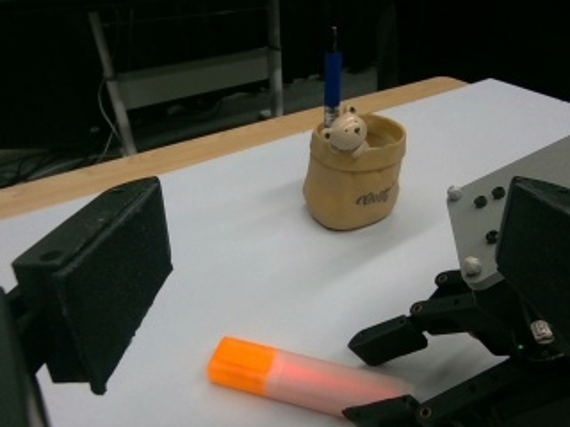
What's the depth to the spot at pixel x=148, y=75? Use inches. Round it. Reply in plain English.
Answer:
From the viewpoint of this photo, the spot at pixel x=148, y=75 is 66 inches away.
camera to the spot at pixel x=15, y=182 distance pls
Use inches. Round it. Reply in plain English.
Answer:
Seen from the camera, the spot at pixel x=15, y=182 lies at a depth of 66 inches.
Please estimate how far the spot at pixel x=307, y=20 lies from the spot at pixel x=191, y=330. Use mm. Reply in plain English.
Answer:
The distance separating the spot at pixel x=307, y=20 and the spot at pixel x=191, y=330 is roughly 2441 millimetres.
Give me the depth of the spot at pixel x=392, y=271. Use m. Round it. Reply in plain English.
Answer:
Measured from the camera, the spot at pixel x=392, y=271 is 0.29 metres away.
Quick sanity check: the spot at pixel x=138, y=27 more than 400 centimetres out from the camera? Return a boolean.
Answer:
False
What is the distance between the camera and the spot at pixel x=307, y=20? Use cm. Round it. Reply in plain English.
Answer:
The z-distance from the camera to the spot at pixel x=307, y=20 is 234 centimetres.
